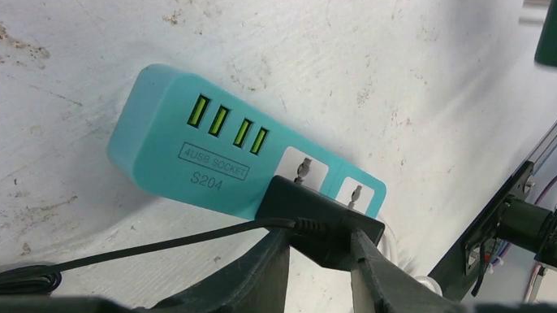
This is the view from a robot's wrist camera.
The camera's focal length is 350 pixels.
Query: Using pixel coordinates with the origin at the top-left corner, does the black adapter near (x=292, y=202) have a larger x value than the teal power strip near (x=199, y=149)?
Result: Yes
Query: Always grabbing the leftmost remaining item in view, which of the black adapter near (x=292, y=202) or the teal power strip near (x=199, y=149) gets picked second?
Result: The black adapter
